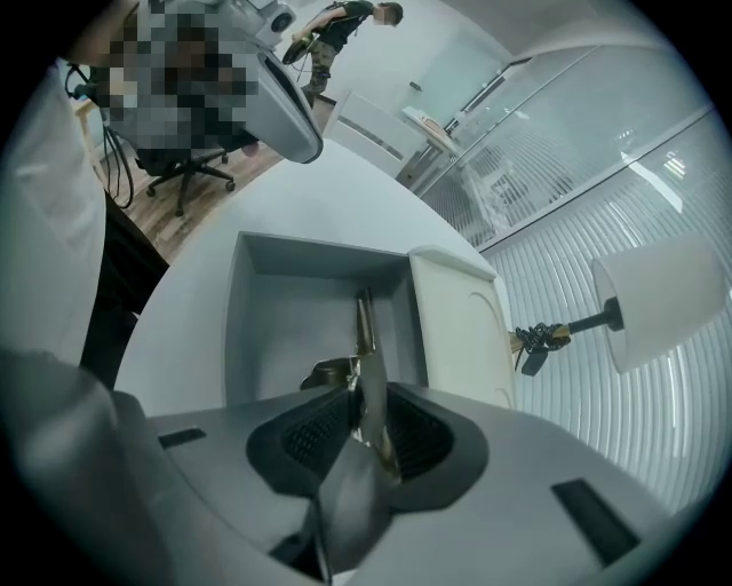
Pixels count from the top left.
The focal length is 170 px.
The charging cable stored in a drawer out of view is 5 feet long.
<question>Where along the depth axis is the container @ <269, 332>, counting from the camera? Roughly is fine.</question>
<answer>0.14 m or so.</answer>
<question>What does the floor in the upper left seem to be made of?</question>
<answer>Wood or wood-look planks</answer>
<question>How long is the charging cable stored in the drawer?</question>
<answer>5 feet</answer>
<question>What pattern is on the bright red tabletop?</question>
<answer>The tabletop is plain white, not red.</answer>
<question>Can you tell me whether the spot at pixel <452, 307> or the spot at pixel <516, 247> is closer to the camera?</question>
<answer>I'd say the spot at pixel <452, 307>.</answer>
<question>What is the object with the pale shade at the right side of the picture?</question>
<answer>It is a lamp with a white shade.</answer>
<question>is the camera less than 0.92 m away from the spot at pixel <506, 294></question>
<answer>yes</answer>
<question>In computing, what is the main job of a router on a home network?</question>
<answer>A router directs data between the devices on the home network and the internet.</answer>
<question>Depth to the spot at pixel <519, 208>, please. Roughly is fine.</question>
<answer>0.58 m or so.</answer>
